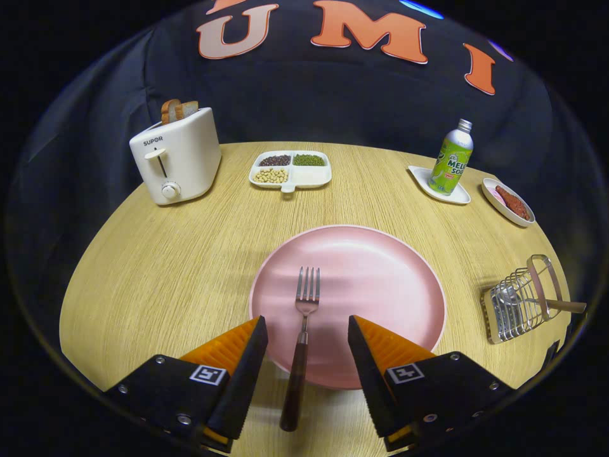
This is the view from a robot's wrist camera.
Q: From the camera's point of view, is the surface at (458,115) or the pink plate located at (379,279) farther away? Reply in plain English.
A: Comparing how far the pink plate located at (379,279) and the surface at (458,115) are from the camera, the farther is the surface at (458,115).
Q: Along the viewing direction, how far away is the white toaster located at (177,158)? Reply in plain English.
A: The camera is separated from the white toaster located at (177,158) by 27 cm.
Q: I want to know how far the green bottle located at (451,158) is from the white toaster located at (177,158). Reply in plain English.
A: The direct distance between the green bottle located at (451,158) and the white toaster located at (177,158) works out to 48 cm.
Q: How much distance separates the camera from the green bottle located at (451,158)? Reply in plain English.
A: The estimated depth of the green bottle located at (451,158) from the camera is 30 cm.
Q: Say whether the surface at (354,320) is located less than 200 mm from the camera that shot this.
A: Yep.
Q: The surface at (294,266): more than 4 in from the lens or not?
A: Yep.
